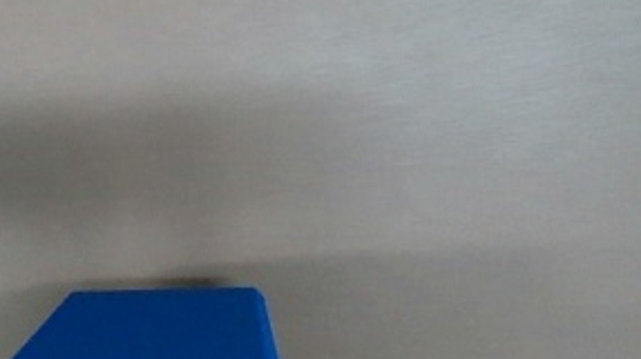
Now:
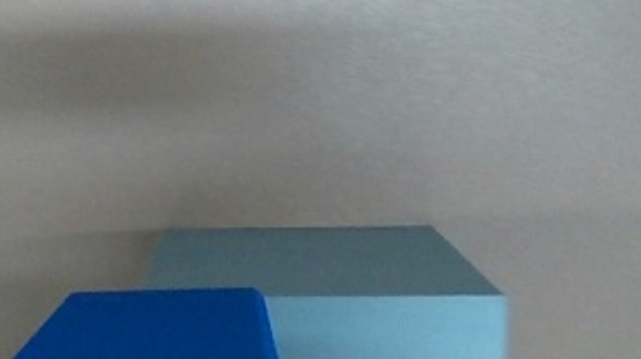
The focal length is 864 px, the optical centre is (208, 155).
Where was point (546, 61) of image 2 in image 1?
out of view
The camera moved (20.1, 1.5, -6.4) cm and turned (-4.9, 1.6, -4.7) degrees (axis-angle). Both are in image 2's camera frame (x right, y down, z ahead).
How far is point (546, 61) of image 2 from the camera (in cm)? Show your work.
In image 1: out of view, so can't triangulate
Depth by eye ≈ 27.8 cm
